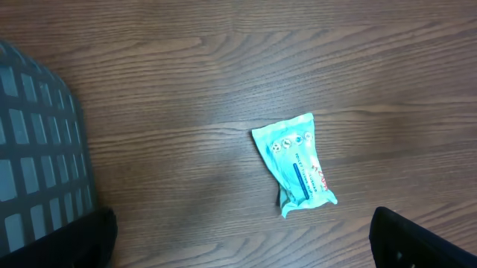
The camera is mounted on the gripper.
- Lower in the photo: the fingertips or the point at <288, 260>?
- the point at <288, 260>
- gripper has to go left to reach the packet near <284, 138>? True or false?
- false
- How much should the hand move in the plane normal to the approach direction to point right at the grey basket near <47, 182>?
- 6 inches left, 2 inches down
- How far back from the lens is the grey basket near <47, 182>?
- 8 inches
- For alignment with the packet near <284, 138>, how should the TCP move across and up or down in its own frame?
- 2 inches right, 3 inches down
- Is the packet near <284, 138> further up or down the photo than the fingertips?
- up
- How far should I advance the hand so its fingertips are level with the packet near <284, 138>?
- 9 inches
